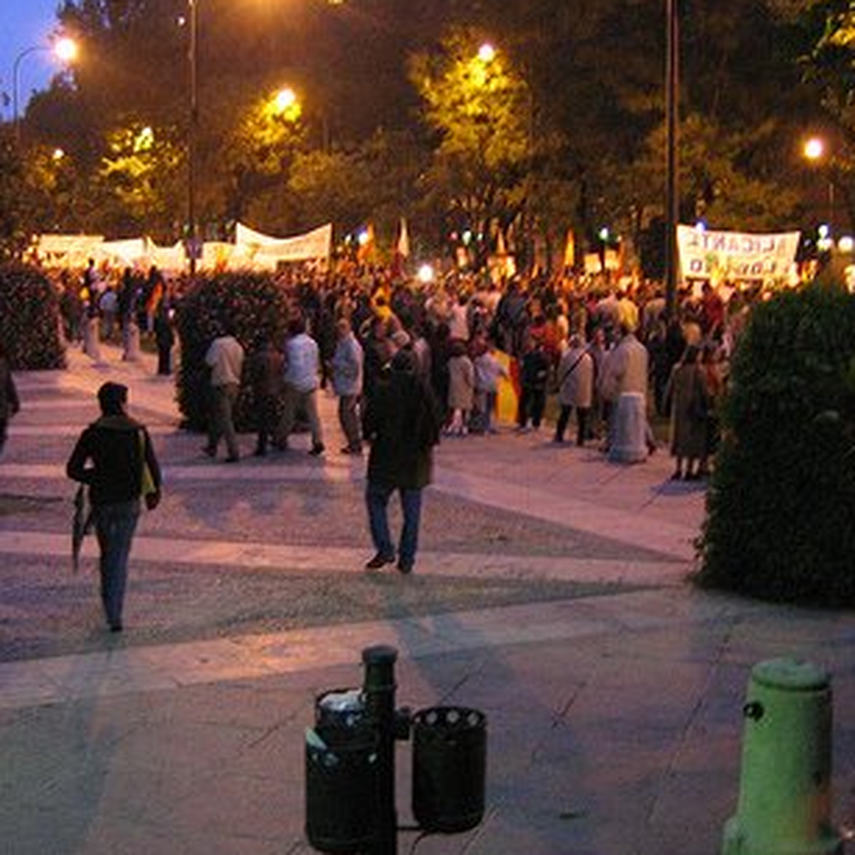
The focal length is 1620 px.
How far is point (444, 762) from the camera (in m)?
4.629
